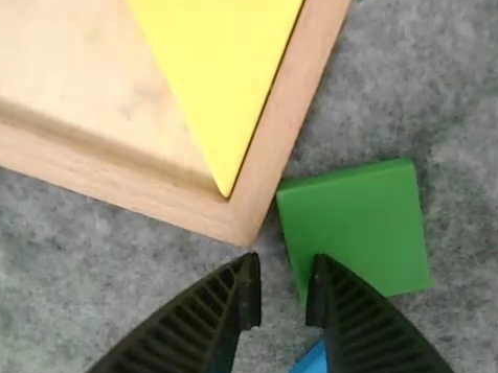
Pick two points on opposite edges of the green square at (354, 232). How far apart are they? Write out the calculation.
Real size ≈ 3.6 cm
Edge pixels: (285, 243), (423, 222)
Size in pixels = √((423 − 285)² + (243 − 222)²) = 140 px
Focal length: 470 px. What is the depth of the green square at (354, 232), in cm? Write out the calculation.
Distance from the camera = focal length × real size ÷ size in pixels = 470 × 3.6 ÷ 140 = 12.1 cm
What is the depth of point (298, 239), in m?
0.122
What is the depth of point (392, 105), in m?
0.125
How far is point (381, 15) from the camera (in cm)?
12.0
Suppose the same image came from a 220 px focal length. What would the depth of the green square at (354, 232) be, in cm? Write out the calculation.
Distance from the camera = focal length × real size ÷ size in pixels = 220 × 3.6 ÷ 140 = 5.7 cm
